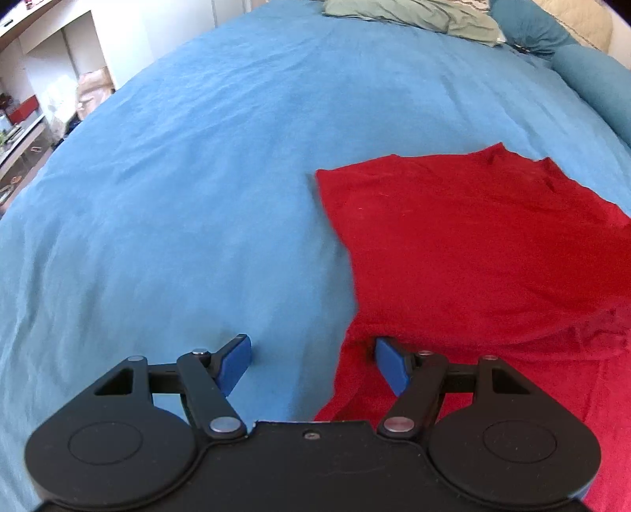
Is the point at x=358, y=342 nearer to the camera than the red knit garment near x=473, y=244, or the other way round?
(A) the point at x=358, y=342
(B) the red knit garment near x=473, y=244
A
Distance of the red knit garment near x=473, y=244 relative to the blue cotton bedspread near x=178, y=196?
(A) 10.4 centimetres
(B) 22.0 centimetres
B
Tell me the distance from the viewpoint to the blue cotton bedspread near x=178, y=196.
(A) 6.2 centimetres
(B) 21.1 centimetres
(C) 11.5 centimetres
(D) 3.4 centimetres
B
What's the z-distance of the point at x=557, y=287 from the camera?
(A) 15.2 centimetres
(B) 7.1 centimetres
A
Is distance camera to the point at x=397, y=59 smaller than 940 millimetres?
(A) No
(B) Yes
B
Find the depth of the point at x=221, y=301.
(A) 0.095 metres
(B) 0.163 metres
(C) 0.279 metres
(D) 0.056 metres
B
